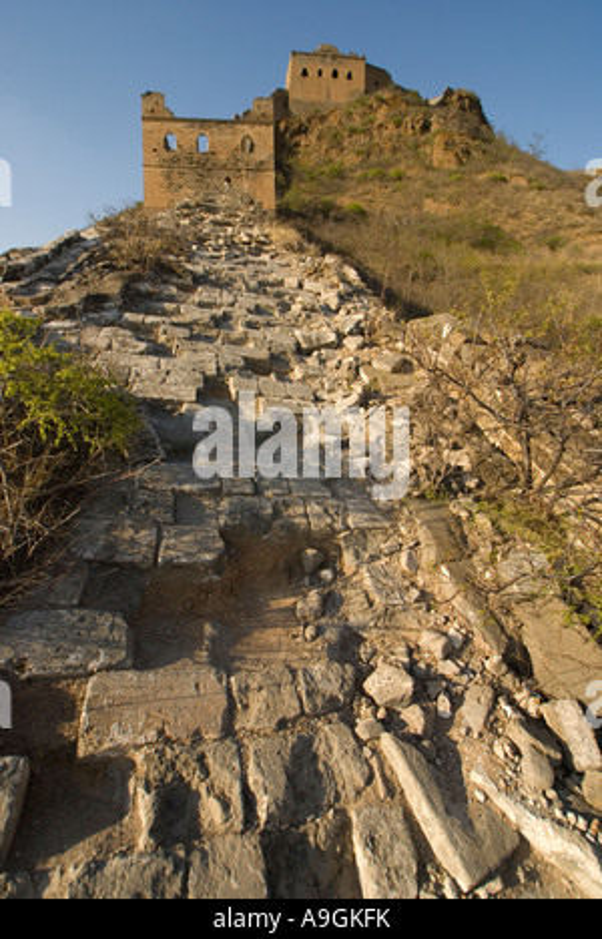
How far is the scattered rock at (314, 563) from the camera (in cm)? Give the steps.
Edges: (309, 547), (309, 576)
True size ≈ 19.1 cm
Apparent size = 576 - 547 = 29 px
Focal length ≈ 470 px
Distance from the camera = focal length × true size / apparent size = 470 × 19.1 / 29 = 309.6 cm
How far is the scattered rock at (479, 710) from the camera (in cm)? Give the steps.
Edges: (487, 685), (470, 732)
True size ≈ 24.7 cm
Apparent size = √((487 - 470)² + (732 - 685)²) = 50 px
Distance from the camera = focal length × true size / apparent size = 470 × 24.7 / 50 = 232.2 cm
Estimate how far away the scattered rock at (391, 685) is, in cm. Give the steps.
Edges: (362, 685), (414, 685)
True size ≈ 26.0 cm
Apparent size = 414 - 362 = 52 px
Distance from the camera = focal length × true size / apparent size = 470 × 26.0 / 52 = 235.0 cm
